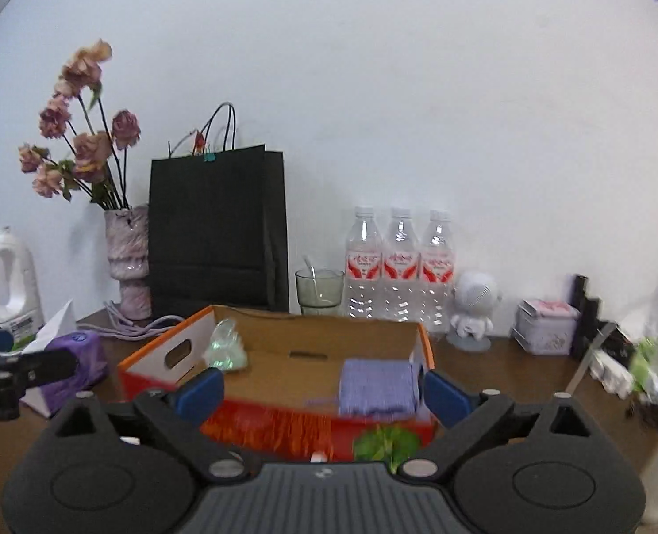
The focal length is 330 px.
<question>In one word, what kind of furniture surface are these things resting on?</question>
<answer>Table</answer>
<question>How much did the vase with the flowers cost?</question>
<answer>Can't tell from the photo.</answer>
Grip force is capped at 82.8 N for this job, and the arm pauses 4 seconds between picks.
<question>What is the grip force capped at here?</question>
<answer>82.8 N</answer>
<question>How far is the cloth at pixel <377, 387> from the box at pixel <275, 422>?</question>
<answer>Approx. 16.9 cm</answer>
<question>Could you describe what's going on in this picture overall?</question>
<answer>A black gripper reaches in from the bottom of the view toward an open cardboard box holding a folded purple cloth and a small translucent greenish item. Behind it, along a pale wall, are a vase of dusty pink flowers, a black paper bag, a glass, three clear bottles and a small white figurine. More odds and ends are gathered at both sides.</answer>
